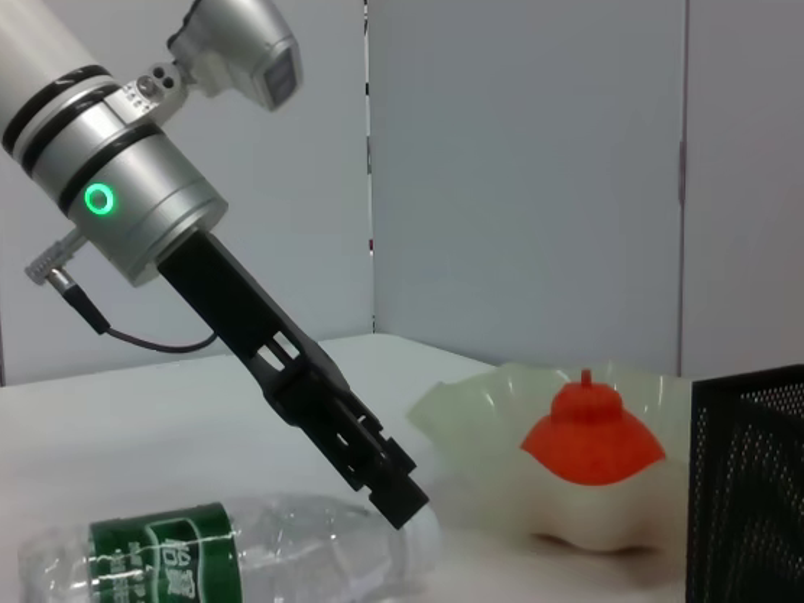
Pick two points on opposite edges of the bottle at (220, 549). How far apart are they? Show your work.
Real size ≈ 18.4 cm
Opposite edges: (20, 549), (438, 549)
Size in the image = 438 - 20 = 418 px
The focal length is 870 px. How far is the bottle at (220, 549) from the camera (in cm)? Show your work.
Depth = focal length × real size / size in the image = 870 × 18.4 / 418 = 38.3 cm
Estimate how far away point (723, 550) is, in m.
0.348
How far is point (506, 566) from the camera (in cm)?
43.7
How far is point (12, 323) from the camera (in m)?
0.827
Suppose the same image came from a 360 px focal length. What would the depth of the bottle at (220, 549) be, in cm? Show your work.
Depth = focal length × real size / size in the image = 360 × 18.4 / 418 = 15.8 cm
